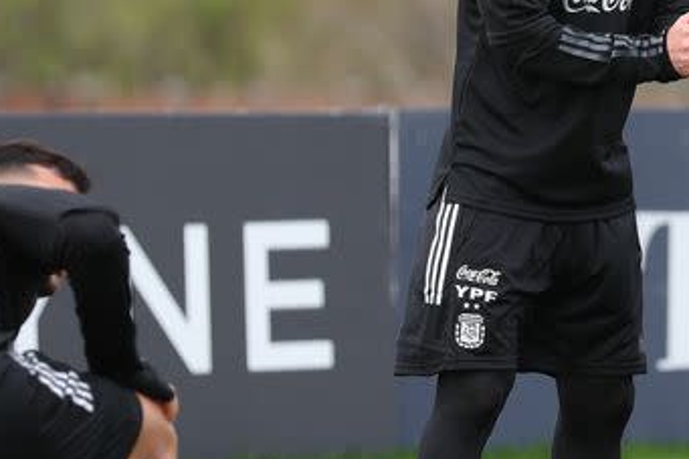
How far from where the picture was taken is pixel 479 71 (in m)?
12.2

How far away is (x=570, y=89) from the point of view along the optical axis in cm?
1207

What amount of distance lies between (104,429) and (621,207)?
9.49 ft

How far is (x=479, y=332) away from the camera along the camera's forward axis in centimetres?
1201

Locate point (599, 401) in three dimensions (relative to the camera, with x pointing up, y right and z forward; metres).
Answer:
(-0.40, 0.59, 12.28)

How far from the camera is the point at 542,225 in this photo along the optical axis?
12.1 m

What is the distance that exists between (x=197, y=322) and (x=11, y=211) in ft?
32.2

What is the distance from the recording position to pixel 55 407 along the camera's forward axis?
947 cm

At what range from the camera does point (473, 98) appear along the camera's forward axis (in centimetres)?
1218

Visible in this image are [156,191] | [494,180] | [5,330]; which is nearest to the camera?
[5,330]

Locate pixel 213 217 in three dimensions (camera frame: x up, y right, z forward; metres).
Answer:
(0.04, -0.49, 19.59)

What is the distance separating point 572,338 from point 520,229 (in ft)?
1.18

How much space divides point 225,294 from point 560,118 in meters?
7.54

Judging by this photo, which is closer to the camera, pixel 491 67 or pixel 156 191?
pixel 491 67

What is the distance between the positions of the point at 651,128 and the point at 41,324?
299cm

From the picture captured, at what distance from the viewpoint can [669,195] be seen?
67.9ft

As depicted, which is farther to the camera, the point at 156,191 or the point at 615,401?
the point at 156,191

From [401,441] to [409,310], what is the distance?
788 centimetres

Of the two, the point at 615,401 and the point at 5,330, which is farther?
the point at 615,401

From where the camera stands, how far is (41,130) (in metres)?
19.2

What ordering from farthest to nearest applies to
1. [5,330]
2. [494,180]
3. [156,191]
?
[156,191] > [494,180] > [5,330]

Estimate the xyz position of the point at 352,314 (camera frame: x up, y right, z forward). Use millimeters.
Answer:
(-321, 31, 19974)

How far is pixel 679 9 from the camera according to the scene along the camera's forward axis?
1233cm
